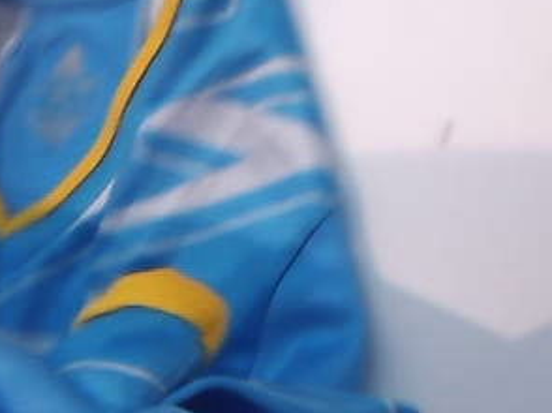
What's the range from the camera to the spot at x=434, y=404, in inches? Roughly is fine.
Somewhere near 9 in.
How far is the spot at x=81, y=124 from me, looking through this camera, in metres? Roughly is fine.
0.33 m or so.
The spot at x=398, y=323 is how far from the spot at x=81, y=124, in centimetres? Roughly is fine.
Approximately 15 cm.
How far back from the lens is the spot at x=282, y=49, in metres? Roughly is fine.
Roughly 0.29 m.
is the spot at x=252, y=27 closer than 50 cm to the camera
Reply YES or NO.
YES
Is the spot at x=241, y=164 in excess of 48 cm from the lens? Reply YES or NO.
NO
